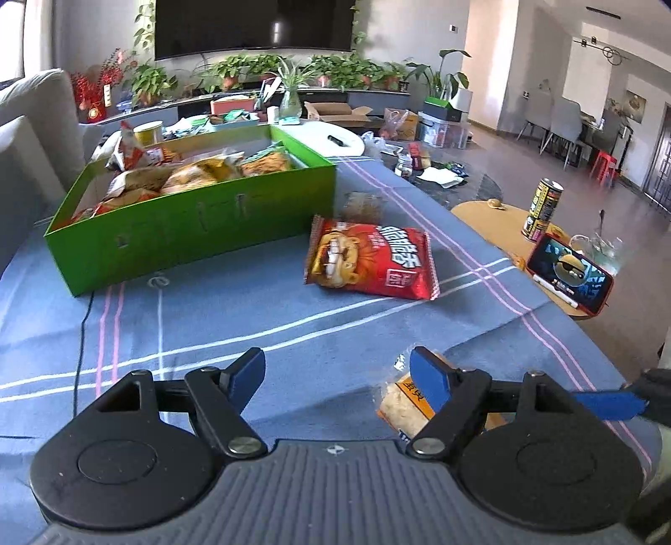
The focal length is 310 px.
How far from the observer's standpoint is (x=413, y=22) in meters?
2.01

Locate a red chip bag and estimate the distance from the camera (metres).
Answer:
(373,262), 0.216 metres

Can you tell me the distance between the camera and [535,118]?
2.85 meters

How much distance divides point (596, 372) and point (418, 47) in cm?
302.6

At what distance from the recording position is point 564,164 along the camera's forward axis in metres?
2.83

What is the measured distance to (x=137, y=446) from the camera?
5.0cm

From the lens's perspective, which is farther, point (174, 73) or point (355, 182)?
point (174, 73)

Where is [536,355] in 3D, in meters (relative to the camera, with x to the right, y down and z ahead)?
(0.144, 0.054, 0.186)

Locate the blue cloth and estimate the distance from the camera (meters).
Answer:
(252,319), 0.201 meters

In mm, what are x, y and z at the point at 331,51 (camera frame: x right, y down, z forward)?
(-25, -1774, 1964)

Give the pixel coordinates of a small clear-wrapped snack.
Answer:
[364,206]

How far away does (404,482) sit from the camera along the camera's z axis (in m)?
0.05

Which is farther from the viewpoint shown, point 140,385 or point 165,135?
point 165,135

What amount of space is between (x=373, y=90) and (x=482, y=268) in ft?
7.81

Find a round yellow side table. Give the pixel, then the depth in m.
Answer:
(503, 227), 0.542 m

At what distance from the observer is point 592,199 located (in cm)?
216.7

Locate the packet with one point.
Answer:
(405, 403)

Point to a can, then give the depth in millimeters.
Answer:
(543,210), 470 millimeters

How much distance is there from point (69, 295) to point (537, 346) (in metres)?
0.38

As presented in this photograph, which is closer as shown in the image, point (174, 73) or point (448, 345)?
point (448, 345)

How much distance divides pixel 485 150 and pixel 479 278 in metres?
2.93

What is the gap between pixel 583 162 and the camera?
304.2 cm

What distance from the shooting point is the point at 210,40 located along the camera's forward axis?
1540 millimetres
